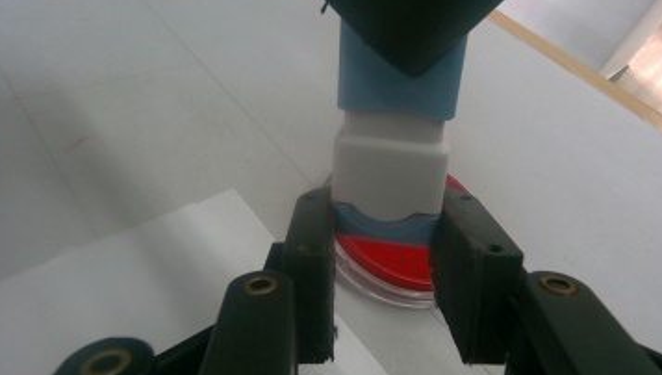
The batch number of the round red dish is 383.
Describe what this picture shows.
A black gripper holds a blue and white object above a round red dish with a clear rim on a pale surface, with a white sheet lying nearby.
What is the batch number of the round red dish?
The batch number of the round red dish is 383.
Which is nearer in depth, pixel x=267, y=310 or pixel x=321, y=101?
Pixel x=267, y=310
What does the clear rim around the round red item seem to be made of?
It seems to be made of transparent plastic.
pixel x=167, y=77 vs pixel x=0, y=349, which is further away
Pixel x=167, y=77
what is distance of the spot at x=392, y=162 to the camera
Approx. 3.1 in
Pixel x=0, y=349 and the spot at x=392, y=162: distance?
Approx. 5.3 in
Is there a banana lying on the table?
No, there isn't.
